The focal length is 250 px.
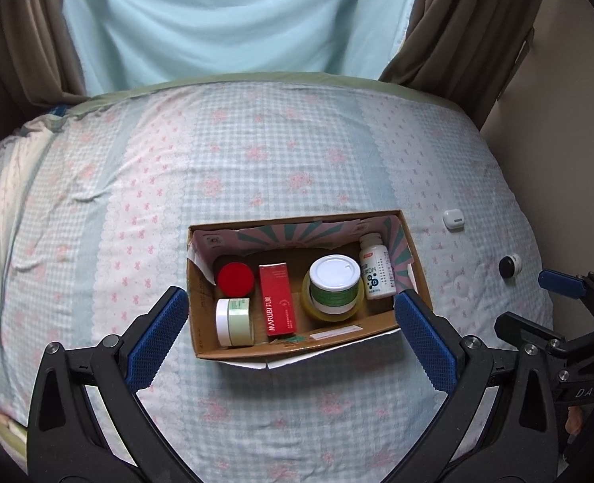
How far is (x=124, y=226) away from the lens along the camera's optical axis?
0.39m

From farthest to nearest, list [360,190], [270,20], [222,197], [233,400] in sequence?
[270,20] > [360,190] > [222,197] > [233,400]

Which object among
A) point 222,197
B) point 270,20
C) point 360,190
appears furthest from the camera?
point 270,20

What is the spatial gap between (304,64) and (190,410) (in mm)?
1090

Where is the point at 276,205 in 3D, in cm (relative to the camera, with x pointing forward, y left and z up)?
(44.1, 3.6, 6.5)

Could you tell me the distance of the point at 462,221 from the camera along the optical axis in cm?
46.1

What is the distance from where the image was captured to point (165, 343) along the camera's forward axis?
87 millimetres

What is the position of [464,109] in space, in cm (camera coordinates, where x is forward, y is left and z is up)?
(74.4, -71.2, 53.4)

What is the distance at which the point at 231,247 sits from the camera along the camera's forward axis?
36.7 centimetres

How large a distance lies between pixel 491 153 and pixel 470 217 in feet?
1.21

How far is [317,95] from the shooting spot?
1.880 feet

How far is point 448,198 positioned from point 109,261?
2.418ft

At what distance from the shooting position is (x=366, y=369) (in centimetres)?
35.0

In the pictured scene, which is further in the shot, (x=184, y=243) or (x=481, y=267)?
(x=481, y=267)

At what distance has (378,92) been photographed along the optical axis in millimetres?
610

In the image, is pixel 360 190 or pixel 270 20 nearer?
pixel 360 190

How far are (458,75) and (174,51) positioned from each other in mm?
1082

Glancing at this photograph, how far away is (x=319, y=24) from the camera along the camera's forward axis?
61.5cm

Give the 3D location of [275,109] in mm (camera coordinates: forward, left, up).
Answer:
(534, 51, 318)

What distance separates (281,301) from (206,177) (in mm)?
281

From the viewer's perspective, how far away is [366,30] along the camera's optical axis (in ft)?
2.08

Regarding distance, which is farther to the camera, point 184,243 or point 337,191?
point 337,191

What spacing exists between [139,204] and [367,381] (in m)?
0.52
